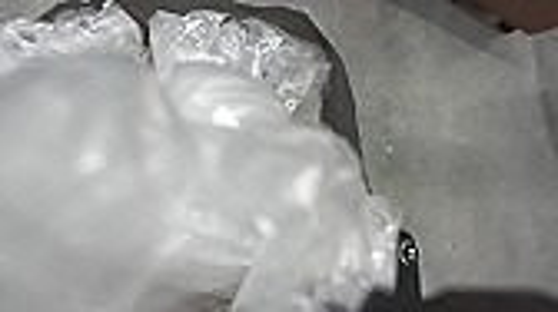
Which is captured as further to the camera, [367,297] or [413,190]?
[413,190]

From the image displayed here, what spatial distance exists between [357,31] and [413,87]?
1.165 ft

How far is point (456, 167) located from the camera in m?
1.377

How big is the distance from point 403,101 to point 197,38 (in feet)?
3.960

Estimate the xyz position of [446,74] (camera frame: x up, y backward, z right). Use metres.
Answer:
(0.374, -1.382, 0.770)

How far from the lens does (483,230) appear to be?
1.460 metres

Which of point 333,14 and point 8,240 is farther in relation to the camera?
point 333,14

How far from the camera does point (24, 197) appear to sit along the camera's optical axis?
0.112 metres

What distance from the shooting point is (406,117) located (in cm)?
121.9

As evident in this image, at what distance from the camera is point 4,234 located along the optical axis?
0.356 ft

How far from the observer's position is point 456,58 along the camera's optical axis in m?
1.432

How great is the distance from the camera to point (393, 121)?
3.870 ft

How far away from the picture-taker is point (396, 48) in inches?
47.78

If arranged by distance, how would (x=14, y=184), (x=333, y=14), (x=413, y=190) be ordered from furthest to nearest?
1. (x=413, y=190)
2. (x=333, y=14)
3. (x=14, y=184)

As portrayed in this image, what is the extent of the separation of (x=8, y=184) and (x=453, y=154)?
60.69 inches

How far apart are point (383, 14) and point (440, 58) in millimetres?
380

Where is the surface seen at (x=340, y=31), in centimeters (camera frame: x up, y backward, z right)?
(44.1, -106.5, 21.7)
